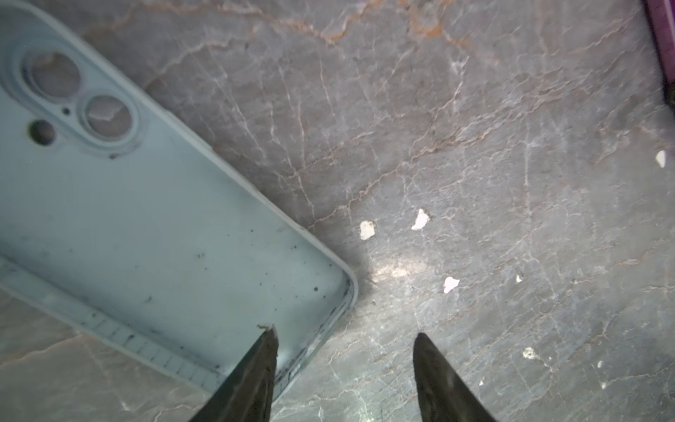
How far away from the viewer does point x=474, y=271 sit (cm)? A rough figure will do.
Point x=474, y=271 sits about 14 centimeters away.
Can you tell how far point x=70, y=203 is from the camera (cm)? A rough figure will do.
The camera is 8 centimeters from point x=70, y=203.
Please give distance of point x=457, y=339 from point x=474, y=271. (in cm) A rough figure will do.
It comes to 4 centimeters.
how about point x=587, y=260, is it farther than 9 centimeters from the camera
Yes.
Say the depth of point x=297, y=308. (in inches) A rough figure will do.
I'd say 4 inches.
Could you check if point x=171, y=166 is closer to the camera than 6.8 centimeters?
No.
